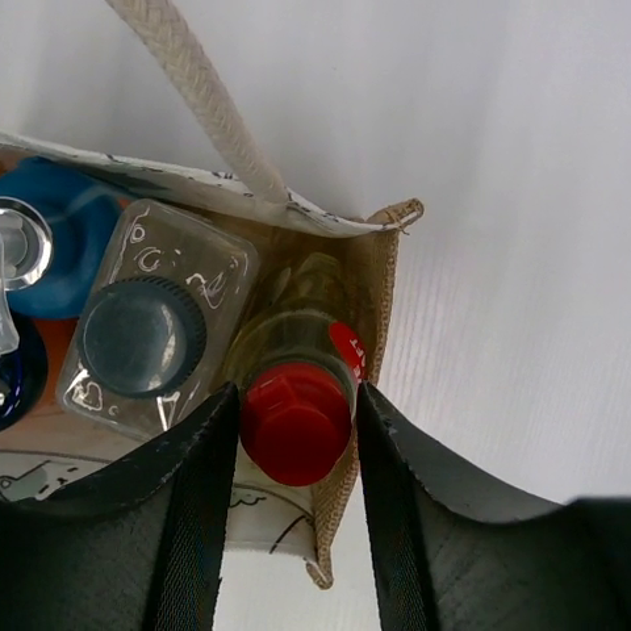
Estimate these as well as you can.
Side to side, the width of the red cap is about 1.1 in.
The picture puts the bag at a depth of 7.6 in.
The estimated depth of the slim yellow bottle from the camera is 5.4 in.
Measured in 3D, the distance from the bag at (53,447) to the red cap at (296,413) is 4.7 in.
